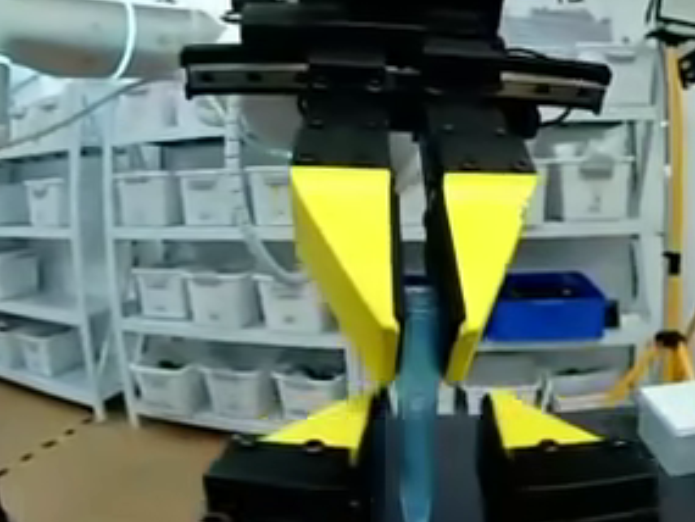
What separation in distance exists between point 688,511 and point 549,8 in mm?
2310

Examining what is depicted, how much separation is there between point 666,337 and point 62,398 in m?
3.01

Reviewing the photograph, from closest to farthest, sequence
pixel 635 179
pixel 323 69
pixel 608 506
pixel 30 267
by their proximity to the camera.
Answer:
1. pixel 608 506
2. pixel 323 69
3. pixel 635 179
4. pixel 30 267

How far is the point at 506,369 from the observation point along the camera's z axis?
2.02 metres

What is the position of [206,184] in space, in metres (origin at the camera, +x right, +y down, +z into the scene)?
(-0.600, -0.309, 2.092)

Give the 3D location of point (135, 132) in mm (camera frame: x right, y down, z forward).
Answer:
(-975, -545, 2137)

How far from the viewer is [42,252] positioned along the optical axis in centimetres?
294.8

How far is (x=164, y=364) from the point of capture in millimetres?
2359

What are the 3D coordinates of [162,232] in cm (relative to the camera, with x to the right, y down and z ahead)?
(-81.0, -10.6, 214.0)

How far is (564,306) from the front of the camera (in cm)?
168.0

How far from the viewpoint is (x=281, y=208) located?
1999 mm

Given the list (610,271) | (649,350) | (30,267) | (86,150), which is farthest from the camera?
(30,267)

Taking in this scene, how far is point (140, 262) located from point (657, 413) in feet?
8.89

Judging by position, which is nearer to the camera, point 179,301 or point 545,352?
point 545,352

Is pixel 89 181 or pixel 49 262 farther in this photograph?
pixel 49 262

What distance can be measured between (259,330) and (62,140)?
1.39 metres

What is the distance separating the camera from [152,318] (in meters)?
2.30

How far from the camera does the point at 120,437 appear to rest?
7.204ft

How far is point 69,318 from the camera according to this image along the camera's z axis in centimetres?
239.1

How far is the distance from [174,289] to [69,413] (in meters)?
1.03

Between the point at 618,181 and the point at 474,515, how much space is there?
1.52 m

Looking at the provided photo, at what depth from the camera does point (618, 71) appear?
156.9 cm

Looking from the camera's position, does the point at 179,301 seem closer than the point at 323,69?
No
